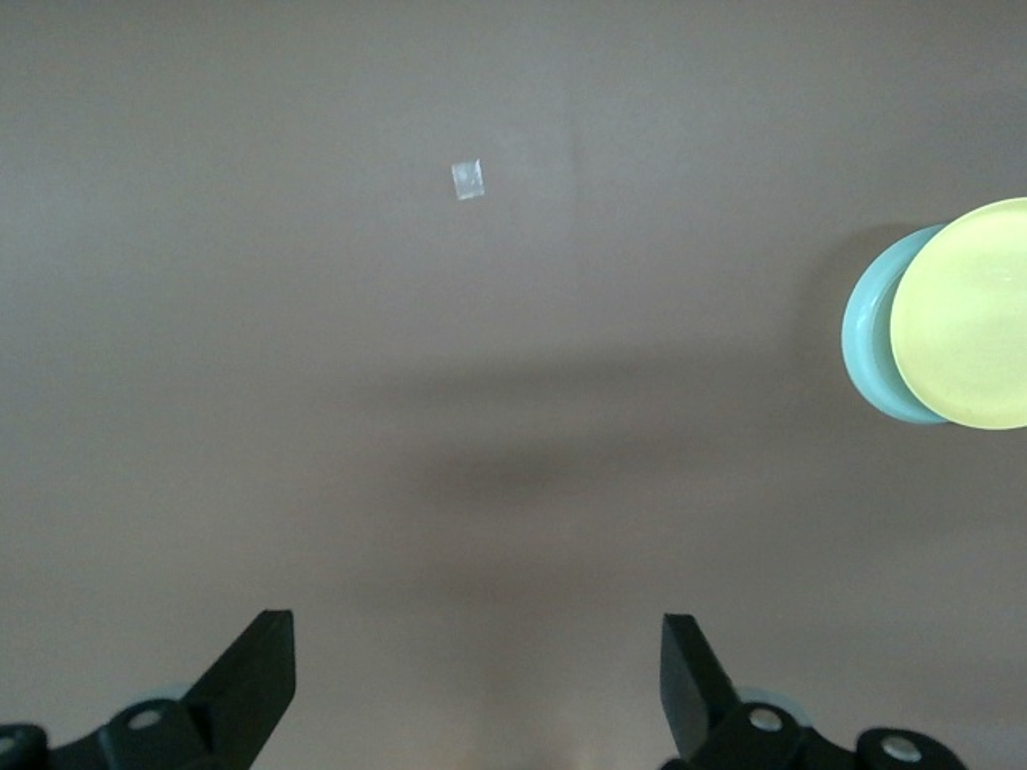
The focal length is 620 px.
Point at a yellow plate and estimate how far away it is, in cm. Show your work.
Position in the image: (960, 297)
Edges: (958, 218), (958, 422)
Apparent span = 422 − 218 = 204 px
Actual span ≈ 15.3 cm
Depth = focal length × actual span ÷ apparent span = 620 × 15.3 ÷ 204 = 46.5 cm
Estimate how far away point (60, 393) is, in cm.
61.0
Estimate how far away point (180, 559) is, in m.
0.645
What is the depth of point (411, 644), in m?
0.652
